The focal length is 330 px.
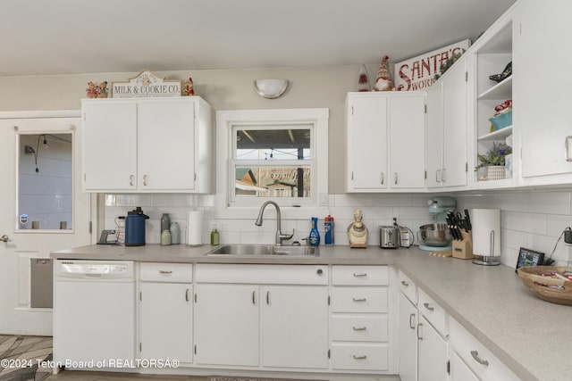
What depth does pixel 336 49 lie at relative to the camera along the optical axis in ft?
8.86

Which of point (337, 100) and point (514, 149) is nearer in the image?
point (514, 149)

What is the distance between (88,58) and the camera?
2.87 meters

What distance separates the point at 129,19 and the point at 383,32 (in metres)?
1.79

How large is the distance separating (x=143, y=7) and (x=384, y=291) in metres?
2.50

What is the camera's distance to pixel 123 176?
279 centimetres

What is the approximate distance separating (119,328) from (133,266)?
47 centimetres

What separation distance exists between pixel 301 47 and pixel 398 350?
2406 mm

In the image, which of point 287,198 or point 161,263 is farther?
point 287,198

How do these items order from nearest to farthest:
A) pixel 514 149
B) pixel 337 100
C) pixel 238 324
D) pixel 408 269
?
pixel 514 149 → pixel 408 269 → pixel 238 324 → pixel 337 100

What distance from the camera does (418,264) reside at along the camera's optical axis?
7.05ft

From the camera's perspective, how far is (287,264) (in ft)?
7.88

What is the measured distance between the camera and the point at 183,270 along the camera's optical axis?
8.07ft

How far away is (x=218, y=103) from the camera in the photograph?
3.10 m

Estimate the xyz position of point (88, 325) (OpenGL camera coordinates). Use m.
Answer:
(-1.48, -1.01, -2.47)

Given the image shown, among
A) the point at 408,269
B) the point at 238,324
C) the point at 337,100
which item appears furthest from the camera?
the point at 337,100

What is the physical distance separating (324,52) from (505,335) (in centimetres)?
236

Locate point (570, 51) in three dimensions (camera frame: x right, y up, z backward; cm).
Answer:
(101, 50, -118)

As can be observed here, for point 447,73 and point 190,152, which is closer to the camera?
point 447,73

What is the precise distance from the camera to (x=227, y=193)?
10.2ft

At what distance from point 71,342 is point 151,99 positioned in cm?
199

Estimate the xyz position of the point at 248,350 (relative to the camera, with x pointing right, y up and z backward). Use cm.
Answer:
(-28, -116, -241)

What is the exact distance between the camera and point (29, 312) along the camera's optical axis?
314 centimetres
